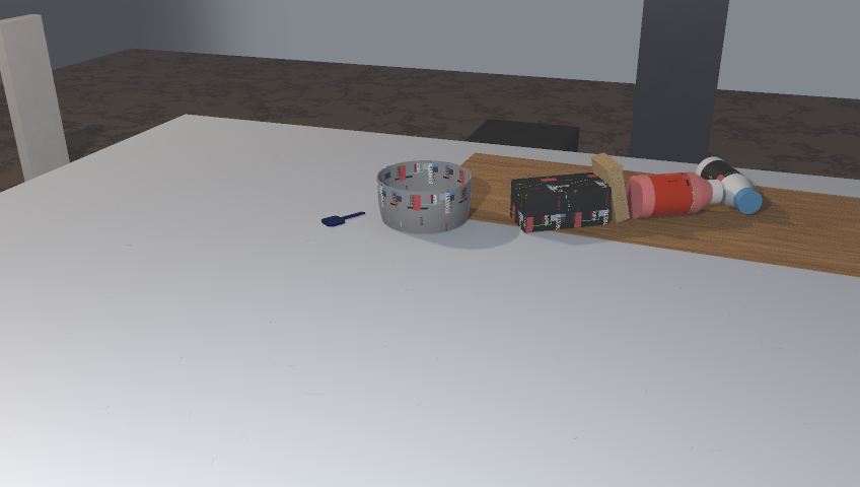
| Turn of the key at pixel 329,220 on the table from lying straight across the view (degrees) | 36 deg |
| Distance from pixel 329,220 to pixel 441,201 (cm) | 14.8 centimeters |
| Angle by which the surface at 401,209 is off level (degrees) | 87 deg |
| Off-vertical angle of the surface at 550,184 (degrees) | 90 deg |
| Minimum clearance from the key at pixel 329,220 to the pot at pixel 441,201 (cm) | 2.2 centimeters |
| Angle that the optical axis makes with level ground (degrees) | 24 deg |
